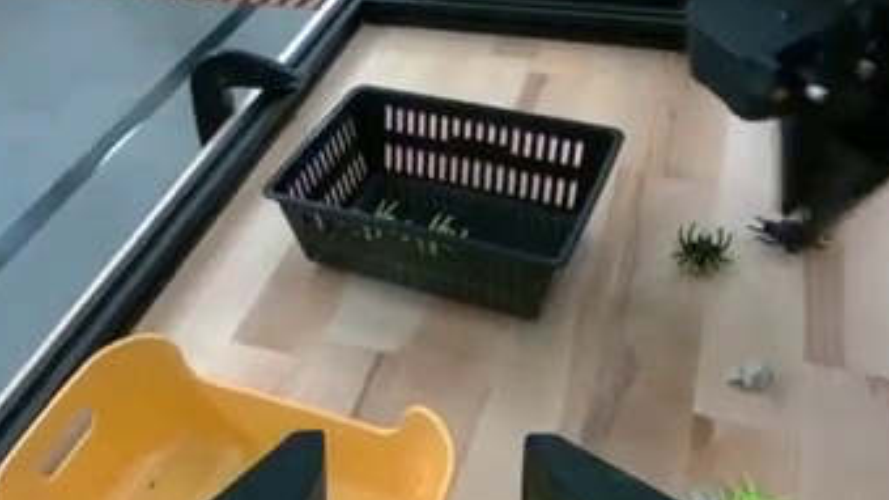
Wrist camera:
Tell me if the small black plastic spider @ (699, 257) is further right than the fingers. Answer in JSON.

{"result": true}

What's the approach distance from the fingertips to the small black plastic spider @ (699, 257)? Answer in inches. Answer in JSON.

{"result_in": 12.8}

